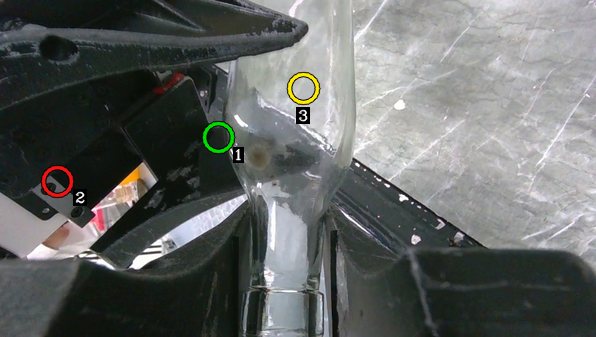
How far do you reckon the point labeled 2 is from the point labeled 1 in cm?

8.5 centimetres

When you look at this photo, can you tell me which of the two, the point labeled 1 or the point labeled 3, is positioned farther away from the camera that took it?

The point labeled 1

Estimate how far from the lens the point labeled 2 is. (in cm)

14.4 centimetres

